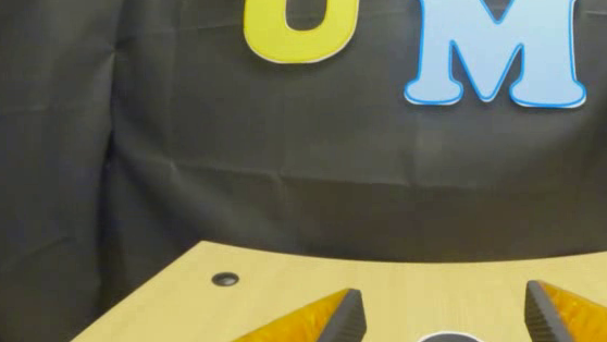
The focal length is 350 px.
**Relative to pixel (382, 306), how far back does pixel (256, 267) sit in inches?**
6.6 inches

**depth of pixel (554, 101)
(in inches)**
20.4 inches

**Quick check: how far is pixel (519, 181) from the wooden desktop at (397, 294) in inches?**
13.6 inches

